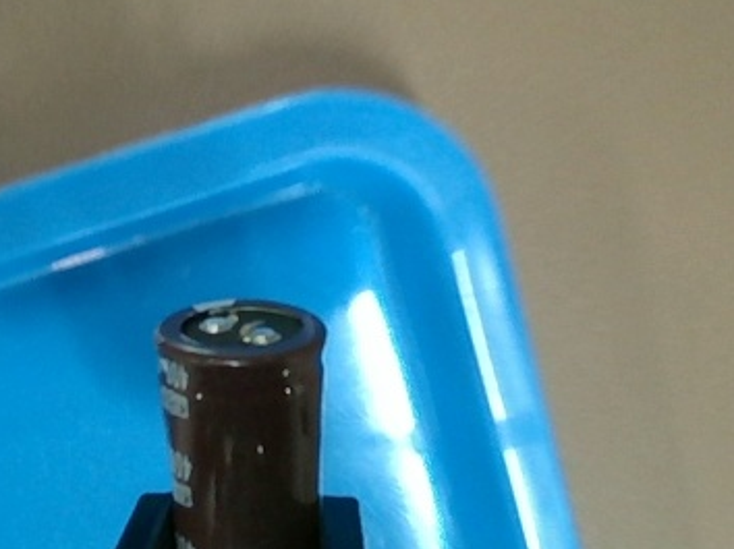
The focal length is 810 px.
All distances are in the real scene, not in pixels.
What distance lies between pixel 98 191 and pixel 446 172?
0.229 ft

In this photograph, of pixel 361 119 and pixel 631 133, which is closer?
pixel 361 119

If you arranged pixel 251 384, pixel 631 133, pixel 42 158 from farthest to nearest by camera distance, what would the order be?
pixel 631 133, pixel 42 158, pixel 251 384

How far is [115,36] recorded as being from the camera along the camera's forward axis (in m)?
0.180

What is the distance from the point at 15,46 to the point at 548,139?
0.129 metres

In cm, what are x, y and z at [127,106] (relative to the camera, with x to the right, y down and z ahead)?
(-5.6, -3.9, 18.3)

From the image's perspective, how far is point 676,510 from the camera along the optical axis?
234 millimetres

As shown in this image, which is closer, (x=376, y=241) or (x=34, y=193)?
(x=34, y=193)

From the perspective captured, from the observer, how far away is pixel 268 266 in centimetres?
19.5

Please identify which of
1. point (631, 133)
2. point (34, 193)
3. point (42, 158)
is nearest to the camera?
point (34, 193)

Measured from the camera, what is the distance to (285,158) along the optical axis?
15.8cm

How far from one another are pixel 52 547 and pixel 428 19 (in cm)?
16.4

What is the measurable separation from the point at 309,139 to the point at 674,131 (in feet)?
0.331

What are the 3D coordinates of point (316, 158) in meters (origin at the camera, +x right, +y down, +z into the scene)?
(-0.010, -0.023, 0.160)

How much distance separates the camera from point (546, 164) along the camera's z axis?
8.02 inches

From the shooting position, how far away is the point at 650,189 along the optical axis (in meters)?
0.210

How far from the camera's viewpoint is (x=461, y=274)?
0.172 meters

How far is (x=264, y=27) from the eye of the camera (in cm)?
18.4

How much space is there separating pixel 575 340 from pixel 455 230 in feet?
0.217

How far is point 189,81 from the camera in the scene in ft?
0.605

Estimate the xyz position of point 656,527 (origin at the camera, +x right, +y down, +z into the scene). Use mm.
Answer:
(81, 71, 234)

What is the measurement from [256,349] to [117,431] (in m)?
0.086

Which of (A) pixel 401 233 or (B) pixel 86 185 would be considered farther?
(A) pixel 401 233
